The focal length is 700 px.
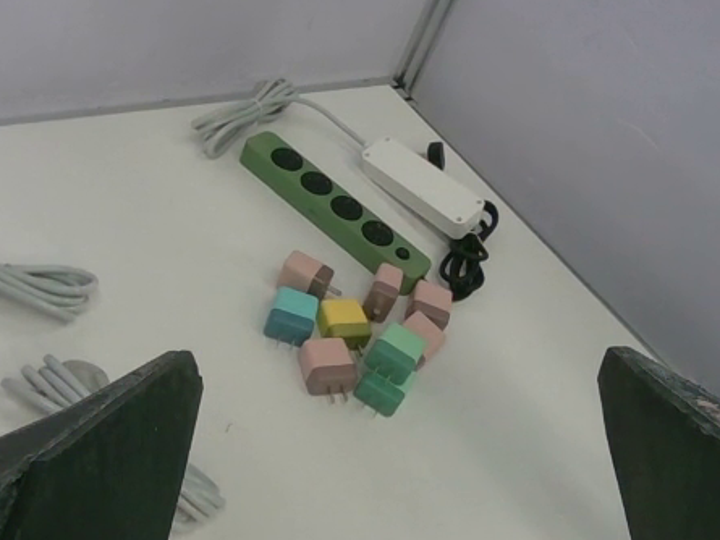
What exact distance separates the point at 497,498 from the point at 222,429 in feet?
0.807

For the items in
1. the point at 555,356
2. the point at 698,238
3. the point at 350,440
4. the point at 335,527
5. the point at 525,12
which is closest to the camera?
the point at 335,527

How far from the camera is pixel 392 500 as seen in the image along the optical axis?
57.5cm

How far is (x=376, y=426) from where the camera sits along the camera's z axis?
61.8cm

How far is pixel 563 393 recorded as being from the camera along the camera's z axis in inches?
28.50

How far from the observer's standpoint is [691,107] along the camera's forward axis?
79.2cm

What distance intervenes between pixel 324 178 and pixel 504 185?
13.77 inches

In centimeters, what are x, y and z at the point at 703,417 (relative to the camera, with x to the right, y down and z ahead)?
(5.0, 2.1, 9.7)

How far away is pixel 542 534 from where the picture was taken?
0.600 m

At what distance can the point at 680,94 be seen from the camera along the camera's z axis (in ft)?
2.615

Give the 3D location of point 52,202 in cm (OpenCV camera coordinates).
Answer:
(-28.4, -6.2, 66.8)

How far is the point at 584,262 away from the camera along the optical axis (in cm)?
95.4

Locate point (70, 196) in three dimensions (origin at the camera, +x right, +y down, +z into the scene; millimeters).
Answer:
(-272, -70, 679)

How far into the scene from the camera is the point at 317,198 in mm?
758

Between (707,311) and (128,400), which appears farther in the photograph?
(707,311)

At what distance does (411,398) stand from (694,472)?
22.15 inches

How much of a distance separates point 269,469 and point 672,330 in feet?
1.917

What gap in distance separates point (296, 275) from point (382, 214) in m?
0.190

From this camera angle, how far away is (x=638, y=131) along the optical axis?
2.780ft

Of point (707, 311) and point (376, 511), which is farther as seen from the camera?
point (707, 311)

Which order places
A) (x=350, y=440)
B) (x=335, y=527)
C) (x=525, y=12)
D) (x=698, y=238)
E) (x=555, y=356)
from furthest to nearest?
(x=525, y=12), (x=698, y=238), (x=555, y=356), (x=350, y=440), (x=335, y=527)

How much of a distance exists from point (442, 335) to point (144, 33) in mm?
450

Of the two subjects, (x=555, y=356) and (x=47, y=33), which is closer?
(x=47, y=33)
